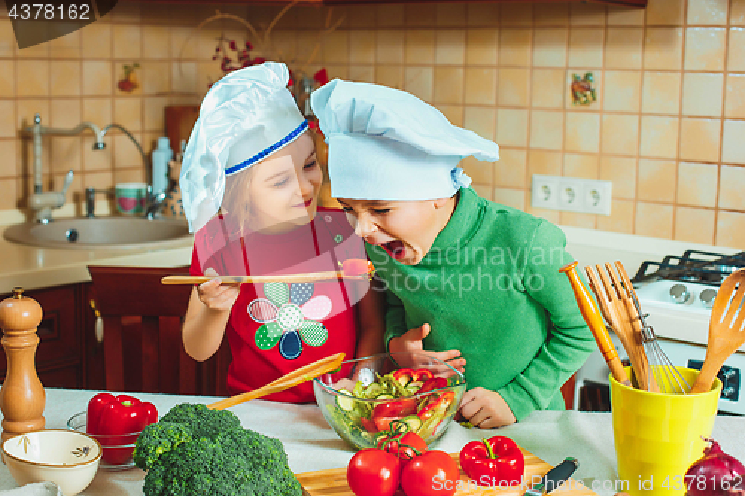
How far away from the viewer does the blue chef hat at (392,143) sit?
That's 1.485 m.
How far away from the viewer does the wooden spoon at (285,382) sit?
That's 1.523 m.
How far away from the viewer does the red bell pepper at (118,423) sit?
That's 1.474 m.
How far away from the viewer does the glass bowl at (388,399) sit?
That's 1.446 m.
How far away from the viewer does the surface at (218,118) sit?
That's 1.616 m.
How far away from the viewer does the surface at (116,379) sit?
That's 1.962 m.
